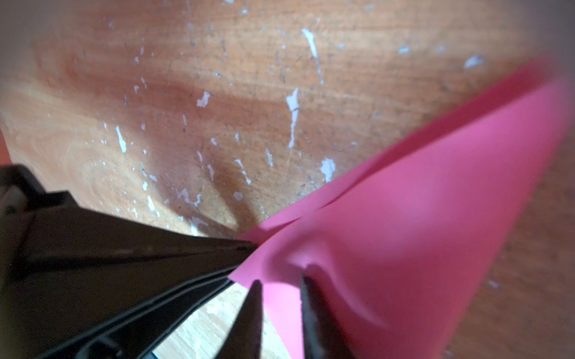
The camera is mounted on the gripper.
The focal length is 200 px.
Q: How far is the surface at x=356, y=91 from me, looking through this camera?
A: 0.069m
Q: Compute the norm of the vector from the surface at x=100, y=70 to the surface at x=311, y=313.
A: 0.207m
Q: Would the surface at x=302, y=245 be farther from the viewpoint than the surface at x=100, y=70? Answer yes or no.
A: No
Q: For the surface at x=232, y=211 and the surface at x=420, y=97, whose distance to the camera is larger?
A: The surface at x=232, y=211
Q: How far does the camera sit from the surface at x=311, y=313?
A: 0.072m
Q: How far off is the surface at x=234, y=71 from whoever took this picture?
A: 0.092m
